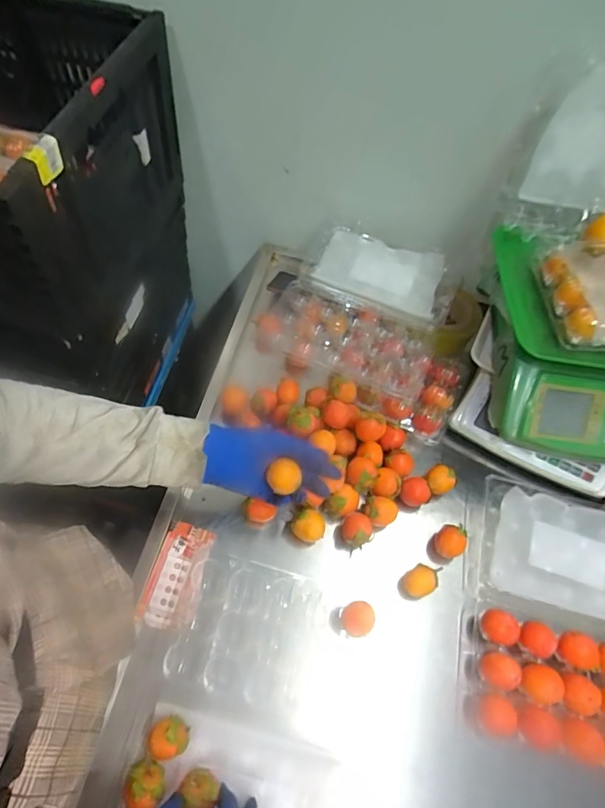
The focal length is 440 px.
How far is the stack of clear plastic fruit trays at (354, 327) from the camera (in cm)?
70.0
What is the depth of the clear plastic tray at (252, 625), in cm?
49.5
